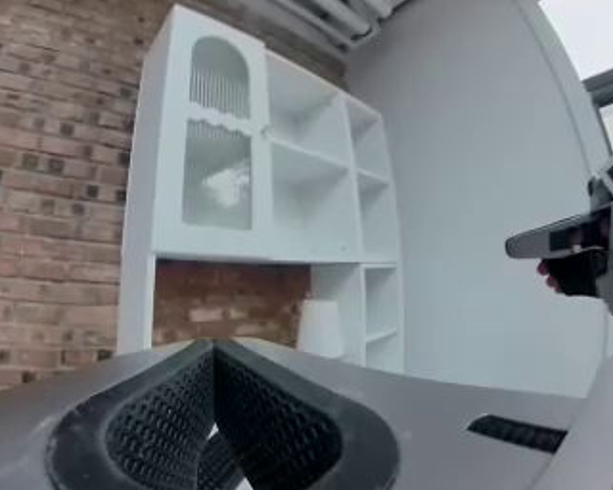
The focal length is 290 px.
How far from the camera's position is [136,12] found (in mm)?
741

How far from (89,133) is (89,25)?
0.429 metres

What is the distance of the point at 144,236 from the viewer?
1.705ft

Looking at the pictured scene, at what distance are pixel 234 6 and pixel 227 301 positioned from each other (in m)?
1.374

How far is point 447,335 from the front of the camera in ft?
4.238

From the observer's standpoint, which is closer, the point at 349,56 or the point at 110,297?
the point at 110,297

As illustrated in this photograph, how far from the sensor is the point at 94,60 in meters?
0.635

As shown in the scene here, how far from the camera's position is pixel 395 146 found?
1514mm

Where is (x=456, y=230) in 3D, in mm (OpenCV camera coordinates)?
(666, -49, 1311)

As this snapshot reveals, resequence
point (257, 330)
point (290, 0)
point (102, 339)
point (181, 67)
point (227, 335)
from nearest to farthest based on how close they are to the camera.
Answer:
point (181, 67) → point (102, 339) → point (227, 335) → point (257, 330) → point (290, 0)

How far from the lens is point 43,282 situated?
54.3cm

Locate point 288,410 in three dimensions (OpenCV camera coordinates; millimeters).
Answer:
(-3, 47, 81)

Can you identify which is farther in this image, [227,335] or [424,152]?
[424,152]

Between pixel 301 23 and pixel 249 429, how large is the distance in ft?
6.071

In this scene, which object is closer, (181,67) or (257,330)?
(181,67)

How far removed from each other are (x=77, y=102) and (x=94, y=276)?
0.537 metres

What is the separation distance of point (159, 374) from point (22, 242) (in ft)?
2.567

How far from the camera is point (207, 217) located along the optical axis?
0.581m

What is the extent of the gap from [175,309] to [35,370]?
43.7cm

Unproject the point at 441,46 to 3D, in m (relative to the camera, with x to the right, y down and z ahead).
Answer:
(0.762, -0.960, 1.317)

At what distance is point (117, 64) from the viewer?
0.695 metres

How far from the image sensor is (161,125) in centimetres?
51.0

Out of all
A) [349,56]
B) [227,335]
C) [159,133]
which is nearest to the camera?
[159,133]
